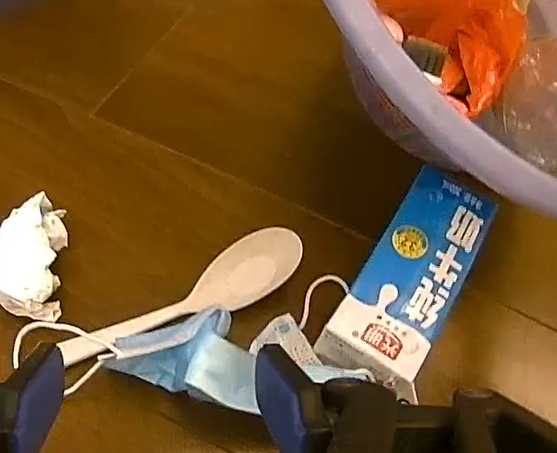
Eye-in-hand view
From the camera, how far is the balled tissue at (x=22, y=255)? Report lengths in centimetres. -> 27.4cm.
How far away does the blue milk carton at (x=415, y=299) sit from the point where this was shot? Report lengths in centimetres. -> 27.7cm.
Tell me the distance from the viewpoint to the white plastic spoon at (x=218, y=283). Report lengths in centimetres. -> 30.7cm.
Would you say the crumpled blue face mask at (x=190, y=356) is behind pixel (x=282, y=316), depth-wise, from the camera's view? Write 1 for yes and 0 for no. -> 0
